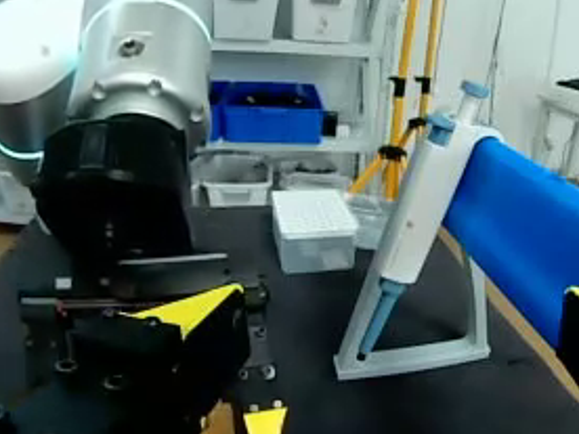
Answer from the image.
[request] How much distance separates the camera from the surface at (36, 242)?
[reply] 62.8 cm
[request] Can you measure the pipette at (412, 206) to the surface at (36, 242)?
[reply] 60.5 cm
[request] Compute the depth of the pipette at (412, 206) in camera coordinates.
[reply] 27.8 cm
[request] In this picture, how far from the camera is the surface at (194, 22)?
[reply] 27.4 cm
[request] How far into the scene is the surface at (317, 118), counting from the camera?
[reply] 178.9 cm
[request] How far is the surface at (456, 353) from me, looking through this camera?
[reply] 43.0 cm
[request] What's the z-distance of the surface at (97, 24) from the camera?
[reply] 25.2 cm
